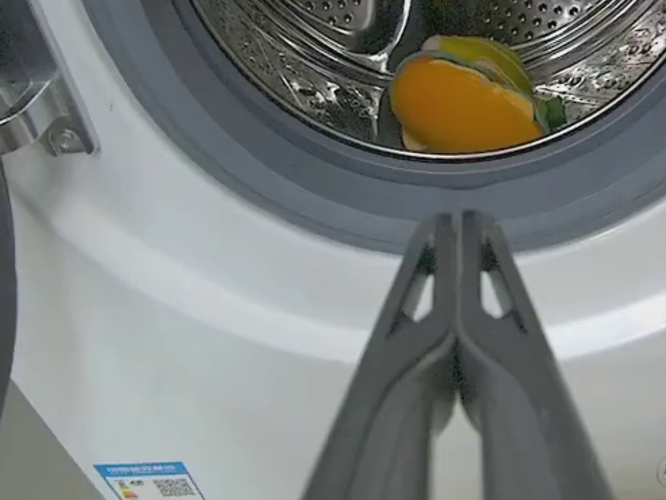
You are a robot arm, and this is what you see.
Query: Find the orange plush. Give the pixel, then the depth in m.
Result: column 459, row 106, 0.534 m
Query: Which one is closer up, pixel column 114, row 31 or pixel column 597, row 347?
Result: Pixel column 114, row 31 is nearer the lens.
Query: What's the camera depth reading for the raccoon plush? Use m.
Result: No raccoon plush in view, so I can't say.
